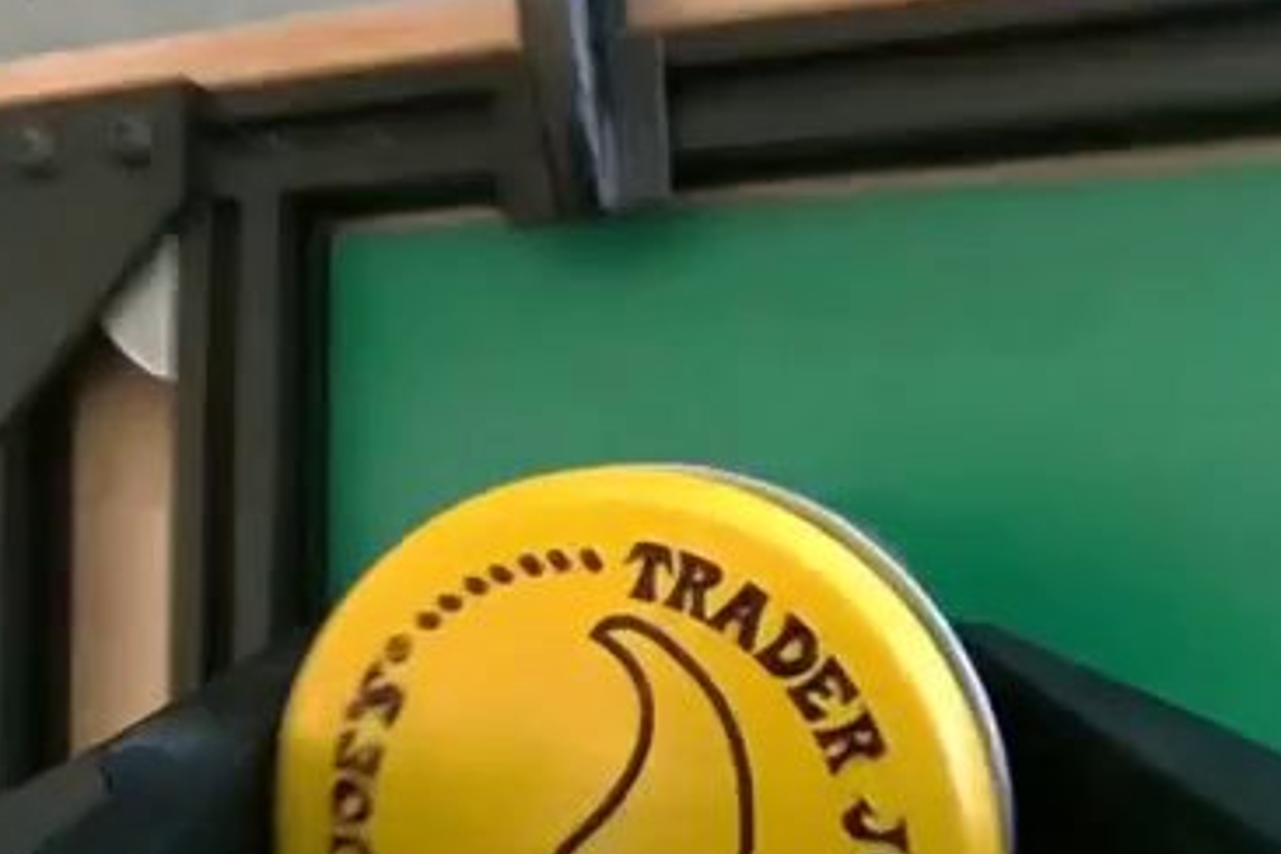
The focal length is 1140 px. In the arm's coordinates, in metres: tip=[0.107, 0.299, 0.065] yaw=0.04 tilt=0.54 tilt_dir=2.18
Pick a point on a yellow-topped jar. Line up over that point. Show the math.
Yellow-topped jar: pixel (642, 771)
Going straight down, the gripper lands at: (629, 681)
Error right in the image ≈ 0.010 m
Error up in the image ≈ -0.002 m
Image right, in the arm's axes = (cos(yaw), sin(yaw)) = (cos(0.04), sin(0.04)) = (0.999, 0.040)
Image up, in the arm's axes = (-sin(yaw), cos(yaw)) = (-0.040, 0.999)
Move = error right · image right + error up · image up = 0.010 · (0.999, 0.040) + (-0.002) · (-0.040, 0.999) = (0.010, -0.002) m
Target = tip + move = (0.107, 0.299) + (0.010, -0.002) = (0.117, 0.297) m
Distance to move = √(0.010² + (-0.002)²) = 0.010 m
Lined up already (within 0.02 m)? 0.010 < 0.02, so yes
